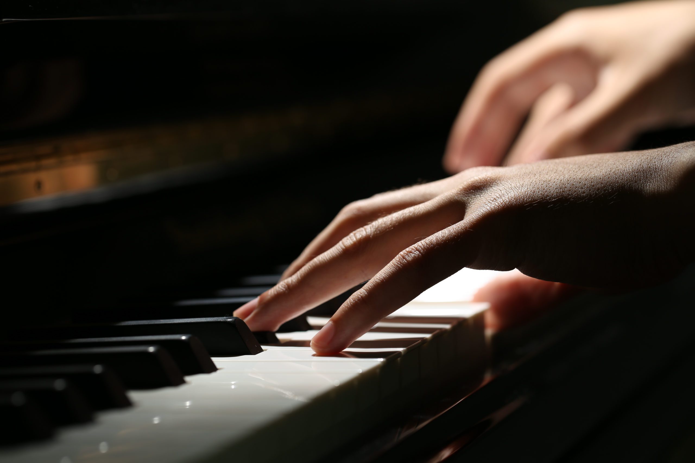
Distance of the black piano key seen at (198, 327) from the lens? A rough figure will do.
33 cm
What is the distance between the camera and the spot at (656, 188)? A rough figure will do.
35 cm
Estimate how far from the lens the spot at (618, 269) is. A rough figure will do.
35 cm
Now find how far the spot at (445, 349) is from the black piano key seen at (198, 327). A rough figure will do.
9 cm
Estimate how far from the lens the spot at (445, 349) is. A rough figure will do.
34 cm
